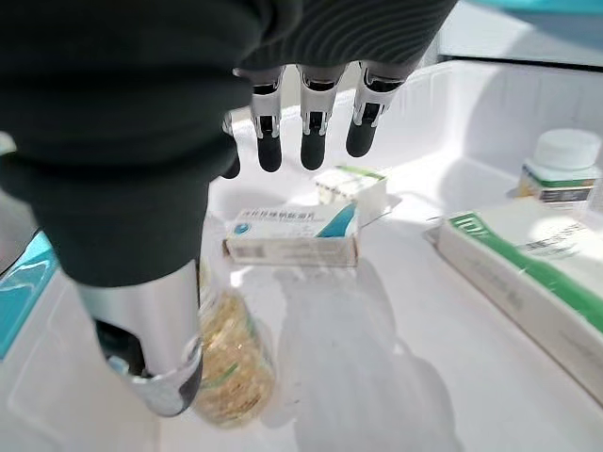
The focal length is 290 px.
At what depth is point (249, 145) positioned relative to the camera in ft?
1.082

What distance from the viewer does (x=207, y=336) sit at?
152 mm

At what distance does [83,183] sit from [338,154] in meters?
0.330

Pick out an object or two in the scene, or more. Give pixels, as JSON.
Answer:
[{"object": "white-and-blue medicine box", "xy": [295, 235]}, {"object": "white bottle", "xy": [562, 165]}, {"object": "yellowish jar", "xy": [228, 363]}]

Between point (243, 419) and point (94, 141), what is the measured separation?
0.187 m

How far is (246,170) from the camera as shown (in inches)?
13.38

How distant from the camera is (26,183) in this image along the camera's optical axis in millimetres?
47

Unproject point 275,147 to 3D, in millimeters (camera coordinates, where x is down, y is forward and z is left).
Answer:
(-42, 148, 10)

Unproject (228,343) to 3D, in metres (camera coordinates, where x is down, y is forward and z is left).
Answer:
(0.061, 0.158, 0.036)

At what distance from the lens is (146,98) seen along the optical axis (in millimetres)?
45

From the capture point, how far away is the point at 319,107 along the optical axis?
0.131 meters

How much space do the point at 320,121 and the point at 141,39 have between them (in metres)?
0.106

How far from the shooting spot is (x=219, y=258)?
29.8 centimetres

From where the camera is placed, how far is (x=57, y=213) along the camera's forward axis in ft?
0.163
